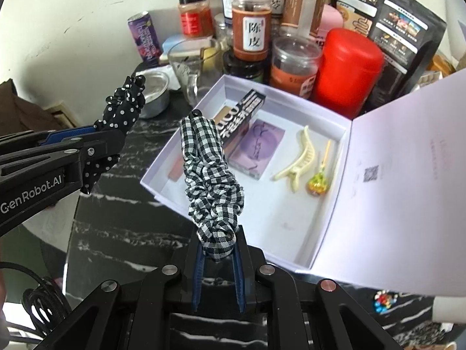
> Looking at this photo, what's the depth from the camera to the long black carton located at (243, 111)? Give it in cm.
around 26.1 cm
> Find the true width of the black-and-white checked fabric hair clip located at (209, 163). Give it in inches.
around 1.2 in
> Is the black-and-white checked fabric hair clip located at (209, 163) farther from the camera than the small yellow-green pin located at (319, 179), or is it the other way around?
the small yellow-green pin
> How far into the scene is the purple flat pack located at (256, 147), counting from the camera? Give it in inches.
around 11.1 in
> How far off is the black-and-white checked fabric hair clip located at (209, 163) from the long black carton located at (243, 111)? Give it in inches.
around 6.6 in
